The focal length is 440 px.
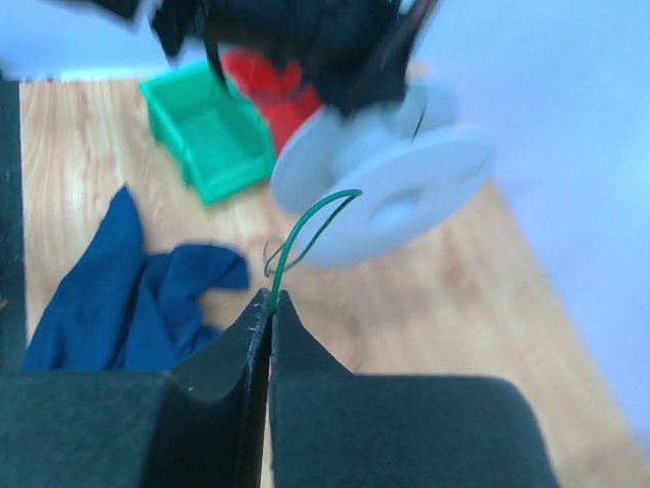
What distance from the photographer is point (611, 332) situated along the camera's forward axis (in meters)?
0.609

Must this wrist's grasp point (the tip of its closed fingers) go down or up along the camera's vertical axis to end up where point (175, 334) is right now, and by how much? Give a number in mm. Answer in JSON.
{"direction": "down", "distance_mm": 77}

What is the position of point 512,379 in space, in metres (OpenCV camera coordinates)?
(0.245, 0.178, 0.593)

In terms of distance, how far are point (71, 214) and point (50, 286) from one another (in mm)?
99

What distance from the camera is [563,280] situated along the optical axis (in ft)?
2.176

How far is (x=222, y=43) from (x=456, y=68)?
66.9 cm

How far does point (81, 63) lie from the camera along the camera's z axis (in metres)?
0.683

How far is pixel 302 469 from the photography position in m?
0.029

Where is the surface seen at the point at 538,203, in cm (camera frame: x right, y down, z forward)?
(32.0, -6.0, 68.0)

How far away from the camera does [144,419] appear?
31 mm

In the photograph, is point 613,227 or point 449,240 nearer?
point 613,227

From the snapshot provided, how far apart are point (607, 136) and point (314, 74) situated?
1.509 feet

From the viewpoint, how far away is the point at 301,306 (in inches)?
22.07

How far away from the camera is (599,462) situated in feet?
1.877

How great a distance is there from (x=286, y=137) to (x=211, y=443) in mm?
658

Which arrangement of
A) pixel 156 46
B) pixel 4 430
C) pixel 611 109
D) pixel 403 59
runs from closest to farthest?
pixel 4 430, pixel 403 59, pixel 611 109, pixel 156 46

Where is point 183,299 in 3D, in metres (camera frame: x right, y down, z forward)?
(-0.151, 0.059, 0.454)

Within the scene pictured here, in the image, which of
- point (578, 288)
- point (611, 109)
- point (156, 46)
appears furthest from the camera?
point (156, 46)

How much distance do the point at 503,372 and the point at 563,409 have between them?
89 millimetres

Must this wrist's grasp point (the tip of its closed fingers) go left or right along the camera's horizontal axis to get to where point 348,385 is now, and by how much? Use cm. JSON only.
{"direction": "right", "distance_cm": 2.0}

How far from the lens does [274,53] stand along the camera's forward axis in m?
0.241

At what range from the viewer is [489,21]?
70.6 centimetres

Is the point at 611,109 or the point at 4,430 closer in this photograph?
the point at 4,430

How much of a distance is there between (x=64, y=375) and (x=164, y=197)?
1.920ft

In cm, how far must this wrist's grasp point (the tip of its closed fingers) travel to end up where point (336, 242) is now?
26.4

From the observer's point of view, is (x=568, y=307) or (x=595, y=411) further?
(x=568, y=307)

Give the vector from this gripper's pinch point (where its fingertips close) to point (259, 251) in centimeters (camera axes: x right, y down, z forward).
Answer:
(-7.0, -0.9, 43.2)
